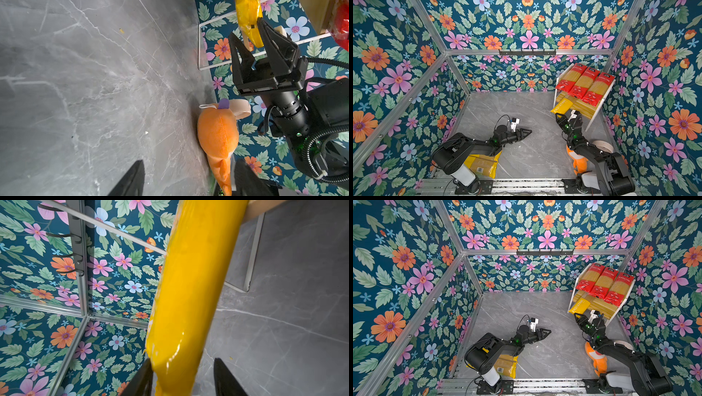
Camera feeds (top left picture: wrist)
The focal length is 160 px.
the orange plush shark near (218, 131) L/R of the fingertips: right
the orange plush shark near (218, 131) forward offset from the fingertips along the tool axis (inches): 7
